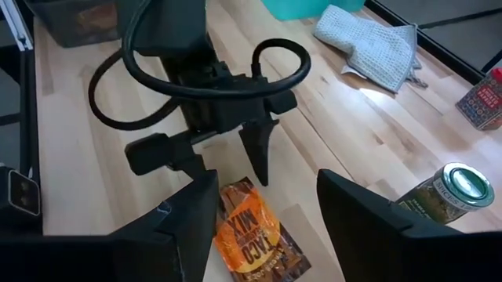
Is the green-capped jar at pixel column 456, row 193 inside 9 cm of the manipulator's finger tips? no
